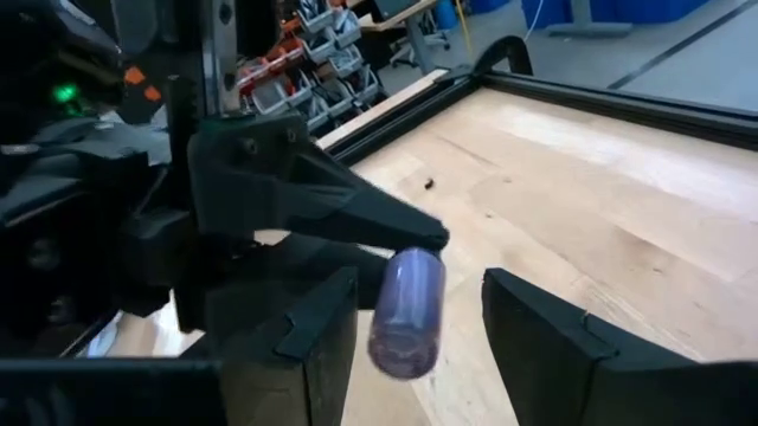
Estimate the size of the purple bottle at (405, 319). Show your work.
Physical size: about 3.6 cm
Opposite edges: (400, 379), (412, 248)
Size in pixels = sqrt((412 - 400)^2 + (379 - 248)^2) = 132 px
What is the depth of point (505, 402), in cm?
21.9
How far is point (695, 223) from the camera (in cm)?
25.4
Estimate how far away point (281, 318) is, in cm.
7.3
